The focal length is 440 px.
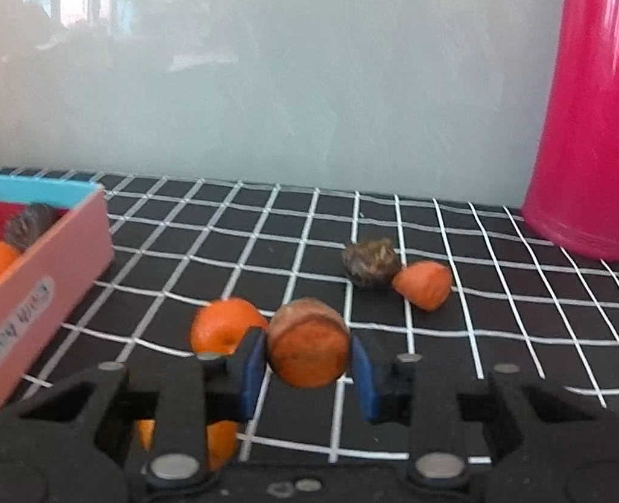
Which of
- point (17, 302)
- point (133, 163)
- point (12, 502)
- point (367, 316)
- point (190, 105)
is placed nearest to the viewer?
point (12, 502)

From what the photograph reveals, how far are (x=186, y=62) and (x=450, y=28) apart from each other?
27.8 centimetres

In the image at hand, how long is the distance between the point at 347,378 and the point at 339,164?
28.9 cm

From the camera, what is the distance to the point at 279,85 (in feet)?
1.45

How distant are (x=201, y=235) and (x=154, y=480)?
31.1 centimetres

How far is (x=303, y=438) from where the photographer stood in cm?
19.8

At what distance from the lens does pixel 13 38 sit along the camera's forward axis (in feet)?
1.41

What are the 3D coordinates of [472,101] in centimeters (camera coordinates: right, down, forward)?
(17.0, -15.4, 42.7)

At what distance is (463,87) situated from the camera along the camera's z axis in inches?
16.59

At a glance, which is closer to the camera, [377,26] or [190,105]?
[377,26]

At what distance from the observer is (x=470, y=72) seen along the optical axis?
41.3 centimetres

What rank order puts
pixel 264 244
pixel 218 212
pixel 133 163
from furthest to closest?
1. pixel 133 163
2. pixel 218 212
3. pixel 264 244

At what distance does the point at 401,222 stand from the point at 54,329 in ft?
0.97

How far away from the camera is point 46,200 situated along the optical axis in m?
0.29

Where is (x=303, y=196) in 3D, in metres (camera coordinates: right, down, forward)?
(-0.006, -0.053, 0.431)

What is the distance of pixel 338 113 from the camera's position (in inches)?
17.67

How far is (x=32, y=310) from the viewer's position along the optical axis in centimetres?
20.9

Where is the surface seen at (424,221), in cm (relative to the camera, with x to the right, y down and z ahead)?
(10.5, -2.7, 40.1)

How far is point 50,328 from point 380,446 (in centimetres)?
19.4

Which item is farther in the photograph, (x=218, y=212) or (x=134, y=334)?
(x=218, y=212)

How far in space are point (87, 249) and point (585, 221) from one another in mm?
408

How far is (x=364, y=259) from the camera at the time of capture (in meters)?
0.30

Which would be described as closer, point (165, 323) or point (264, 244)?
point (165, 323)
